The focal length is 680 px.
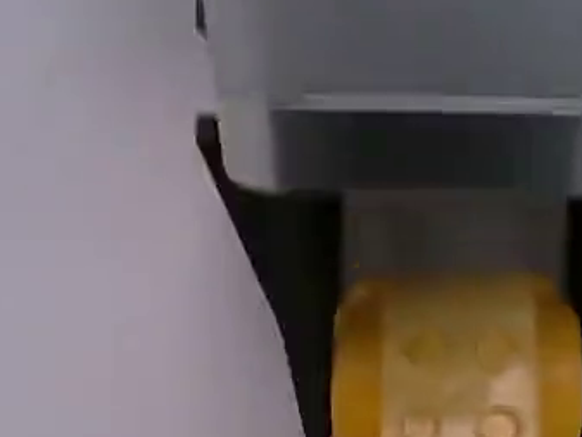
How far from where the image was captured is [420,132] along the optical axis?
90 millimetres

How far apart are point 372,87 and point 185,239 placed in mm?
119

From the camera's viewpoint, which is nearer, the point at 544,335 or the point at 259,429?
the point at 544,335

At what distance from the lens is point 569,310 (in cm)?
13.7

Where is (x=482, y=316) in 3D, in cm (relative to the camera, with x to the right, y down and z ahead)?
(4.0, 2.0, 13.7)

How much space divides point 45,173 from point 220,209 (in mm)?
55

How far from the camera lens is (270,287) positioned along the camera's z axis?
5.43 inches

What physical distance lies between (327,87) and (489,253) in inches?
4.21

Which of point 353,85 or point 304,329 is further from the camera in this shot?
point 304,329

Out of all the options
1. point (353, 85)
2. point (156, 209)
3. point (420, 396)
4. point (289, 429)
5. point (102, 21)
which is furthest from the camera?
point (102, 21)

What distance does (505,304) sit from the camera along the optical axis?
13.6cm

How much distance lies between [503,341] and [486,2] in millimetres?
76

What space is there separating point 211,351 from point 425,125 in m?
0.112

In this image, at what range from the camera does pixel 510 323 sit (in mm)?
135

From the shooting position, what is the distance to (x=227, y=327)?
185mm

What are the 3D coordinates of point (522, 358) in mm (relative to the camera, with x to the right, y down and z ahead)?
(47, 28, 132)

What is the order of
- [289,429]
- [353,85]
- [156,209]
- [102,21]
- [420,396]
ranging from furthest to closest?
1. [102,21]
2. [156,209]
3. [289,429]
4. [420,396]
5. [353,85]

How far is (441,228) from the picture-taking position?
0.187m

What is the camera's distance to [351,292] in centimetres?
14.8

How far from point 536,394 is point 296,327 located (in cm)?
5.2

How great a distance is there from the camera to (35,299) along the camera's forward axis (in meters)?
0.197

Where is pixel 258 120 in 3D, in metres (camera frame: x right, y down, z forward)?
(-0.004, -0.013, 0.095)
